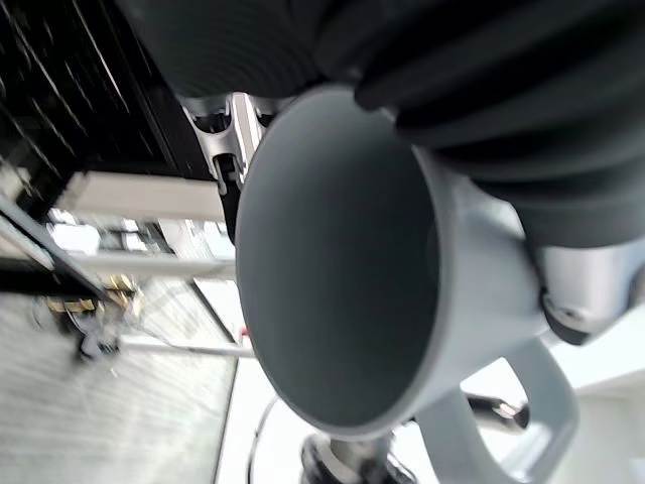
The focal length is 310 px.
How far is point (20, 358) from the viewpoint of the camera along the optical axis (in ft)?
3.025

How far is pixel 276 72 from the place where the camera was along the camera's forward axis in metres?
0.070

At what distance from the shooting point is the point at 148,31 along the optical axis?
0.207ft

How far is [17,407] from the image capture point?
36.19 inches

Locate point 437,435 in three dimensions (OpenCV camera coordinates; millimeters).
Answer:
(31, 49, 90)

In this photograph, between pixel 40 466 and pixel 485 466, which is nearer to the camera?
pixel 485 466

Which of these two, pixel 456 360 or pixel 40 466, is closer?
pixel 456 360

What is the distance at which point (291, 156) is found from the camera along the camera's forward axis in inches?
3.88

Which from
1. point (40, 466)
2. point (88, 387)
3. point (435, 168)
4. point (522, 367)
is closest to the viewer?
point (435, 168)

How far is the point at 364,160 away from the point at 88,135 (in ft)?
1.929

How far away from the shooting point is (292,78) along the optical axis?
72 mm

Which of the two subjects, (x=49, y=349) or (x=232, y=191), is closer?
(x=232, y=191)

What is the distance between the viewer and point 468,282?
0.064 m

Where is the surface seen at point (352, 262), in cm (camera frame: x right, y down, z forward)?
(1.0, 0.1, 13.4)

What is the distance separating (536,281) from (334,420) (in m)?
0.067

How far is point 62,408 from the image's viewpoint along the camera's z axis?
108.6 cm

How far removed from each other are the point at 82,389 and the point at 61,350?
0.201m

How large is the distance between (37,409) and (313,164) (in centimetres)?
136.7

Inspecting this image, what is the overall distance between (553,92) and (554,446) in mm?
108

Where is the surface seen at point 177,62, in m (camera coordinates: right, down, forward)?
(-0.034, -0.044, 0.070)

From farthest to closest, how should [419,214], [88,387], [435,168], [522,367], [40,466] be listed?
[88,387], [40,466], [419,214], [522,367], [435,168]

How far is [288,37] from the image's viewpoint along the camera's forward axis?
61mm

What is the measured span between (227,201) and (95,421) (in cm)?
155.2
